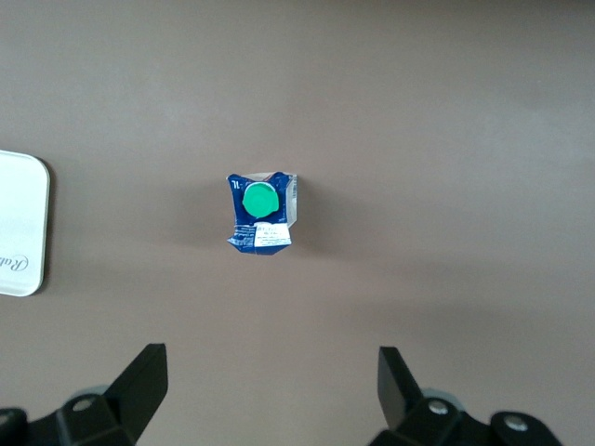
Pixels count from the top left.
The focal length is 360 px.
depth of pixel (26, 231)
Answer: About 55 centimetres
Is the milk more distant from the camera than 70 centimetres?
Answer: No
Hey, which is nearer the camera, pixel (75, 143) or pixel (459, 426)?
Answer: Pixel (459, 426)
